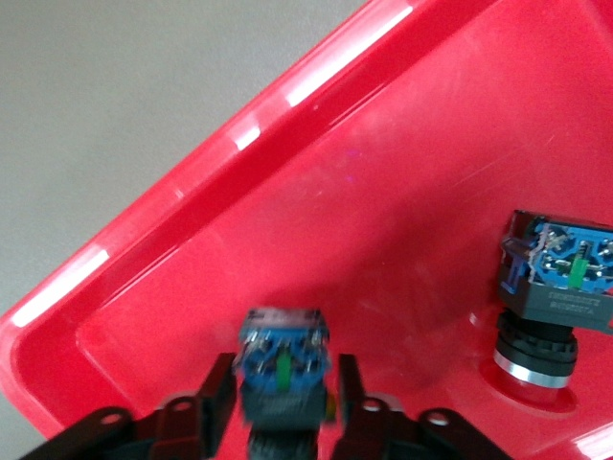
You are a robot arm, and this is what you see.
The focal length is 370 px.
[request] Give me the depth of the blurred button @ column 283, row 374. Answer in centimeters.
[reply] That's 13.8 cm.
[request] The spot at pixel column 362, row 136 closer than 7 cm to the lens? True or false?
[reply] false
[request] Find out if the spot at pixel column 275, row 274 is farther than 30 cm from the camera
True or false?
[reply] false
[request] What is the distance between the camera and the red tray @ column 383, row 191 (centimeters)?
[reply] Roughly 16.4 cm.
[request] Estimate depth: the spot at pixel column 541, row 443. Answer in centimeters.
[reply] The depth is 18.6 cm.
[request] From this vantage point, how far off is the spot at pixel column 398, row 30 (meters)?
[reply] The spot at pixel column 398, row 30 sits about 0.128 m away.
